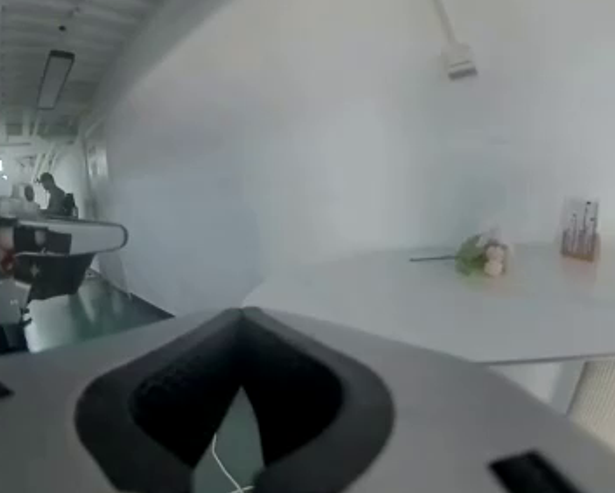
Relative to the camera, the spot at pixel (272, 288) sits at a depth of 31.9 in.
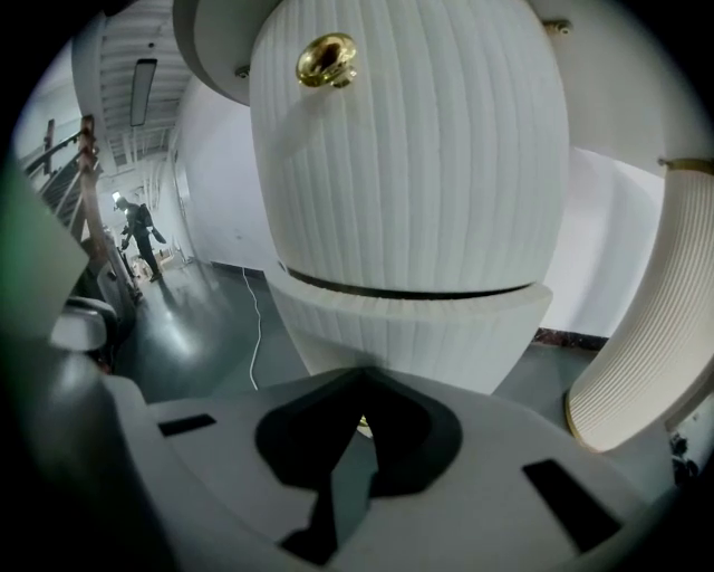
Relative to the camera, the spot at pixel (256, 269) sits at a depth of 50.8 in.
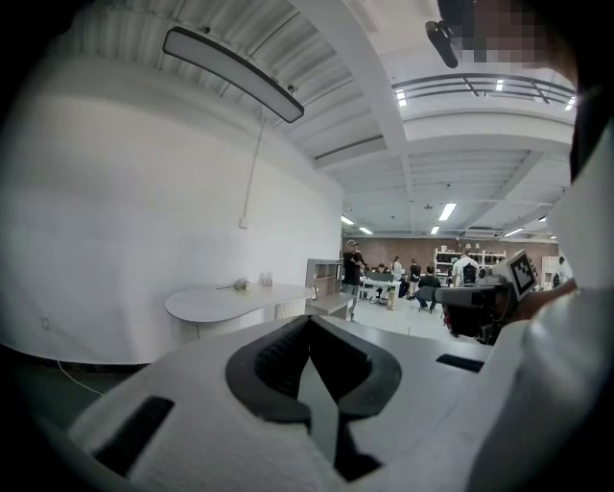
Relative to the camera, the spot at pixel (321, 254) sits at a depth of 93.2 in.
